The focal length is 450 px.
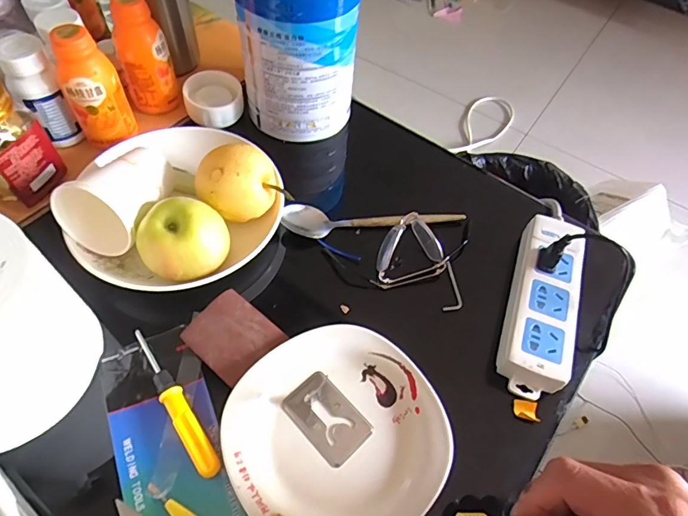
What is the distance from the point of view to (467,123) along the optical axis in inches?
45.45

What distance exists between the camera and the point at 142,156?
42.0 cm

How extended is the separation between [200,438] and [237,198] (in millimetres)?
204

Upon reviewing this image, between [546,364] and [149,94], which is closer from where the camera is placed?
[546,364]

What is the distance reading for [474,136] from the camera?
1.161 m

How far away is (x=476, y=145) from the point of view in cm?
111.6

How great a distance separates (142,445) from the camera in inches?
13.62

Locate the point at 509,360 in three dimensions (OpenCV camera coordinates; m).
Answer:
(0.138, 0.085, 0.379)

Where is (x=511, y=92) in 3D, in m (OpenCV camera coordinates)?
(0.525, -0.520, 1.427)

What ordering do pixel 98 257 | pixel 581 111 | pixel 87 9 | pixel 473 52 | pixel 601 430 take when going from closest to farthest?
pixel 98 257 < pixel 87 9 < pixel 601 430 < pixel 473 52 < pixel 581 111

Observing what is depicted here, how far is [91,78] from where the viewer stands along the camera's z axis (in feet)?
1.425

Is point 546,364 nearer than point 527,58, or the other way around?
point 546,364

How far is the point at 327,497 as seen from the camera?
330 millimetres

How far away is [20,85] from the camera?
433 mm

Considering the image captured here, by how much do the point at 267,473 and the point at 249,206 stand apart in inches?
8.87

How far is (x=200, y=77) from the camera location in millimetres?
521

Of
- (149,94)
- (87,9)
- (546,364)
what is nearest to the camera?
(546,364)

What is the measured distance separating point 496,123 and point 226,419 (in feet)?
3.539

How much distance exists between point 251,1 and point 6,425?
0.403m

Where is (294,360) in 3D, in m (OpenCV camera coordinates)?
(-0.042, 0.086, 0.381)

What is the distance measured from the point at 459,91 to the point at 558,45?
1.045ft

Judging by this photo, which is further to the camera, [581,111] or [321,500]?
[581,111]

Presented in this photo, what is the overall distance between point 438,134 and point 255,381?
93.5 centimetres
